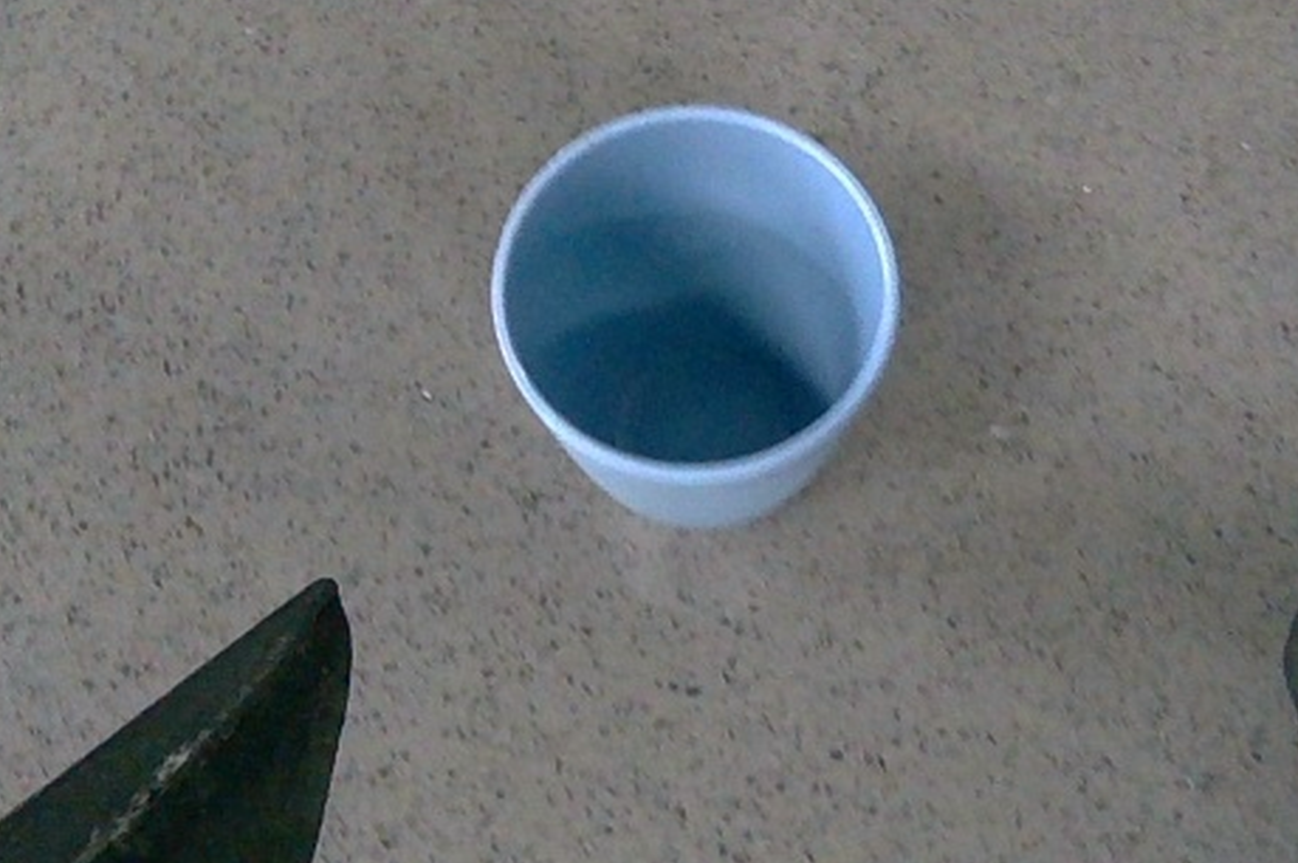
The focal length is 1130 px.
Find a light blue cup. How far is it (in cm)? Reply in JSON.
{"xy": [692, 286], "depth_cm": 28.4}
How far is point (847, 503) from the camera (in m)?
0.306
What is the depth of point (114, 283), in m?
0.328
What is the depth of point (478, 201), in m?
0.339
